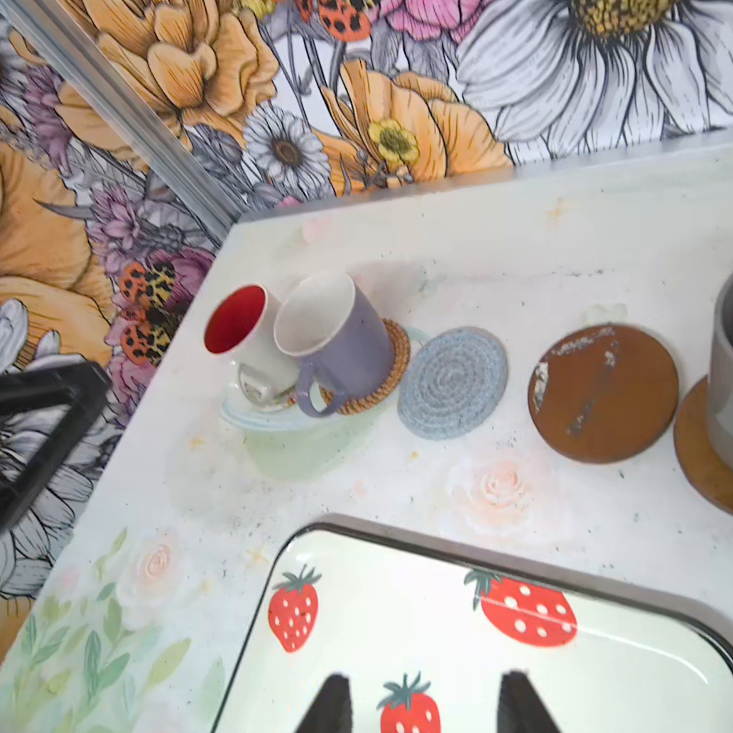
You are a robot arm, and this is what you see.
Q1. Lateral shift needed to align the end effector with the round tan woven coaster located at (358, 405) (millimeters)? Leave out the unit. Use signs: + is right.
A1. -59

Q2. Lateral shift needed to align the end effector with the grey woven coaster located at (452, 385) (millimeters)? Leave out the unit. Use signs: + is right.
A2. +32

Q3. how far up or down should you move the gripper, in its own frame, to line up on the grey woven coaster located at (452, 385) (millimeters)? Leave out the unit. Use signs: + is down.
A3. +78

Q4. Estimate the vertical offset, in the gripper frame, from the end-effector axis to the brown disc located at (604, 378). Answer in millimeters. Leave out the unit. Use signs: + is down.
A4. +48

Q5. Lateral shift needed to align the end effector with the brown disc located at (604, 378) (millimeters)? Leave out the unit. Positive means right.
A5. +144

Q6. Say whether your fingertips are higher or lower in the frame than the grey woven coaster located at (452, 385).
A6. lower

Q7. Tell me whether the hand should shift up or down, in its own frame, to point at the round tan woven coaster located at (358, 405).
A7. down

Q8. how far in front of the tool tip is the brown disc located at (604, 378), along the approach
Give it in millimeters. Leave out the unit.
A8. 281

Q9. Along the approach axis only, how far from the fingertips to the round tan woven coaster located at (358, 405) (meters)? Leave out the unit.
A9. 0.371

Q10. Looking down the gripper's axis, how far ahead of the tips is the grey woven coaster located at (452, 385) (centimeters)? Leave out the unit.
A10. 34.2

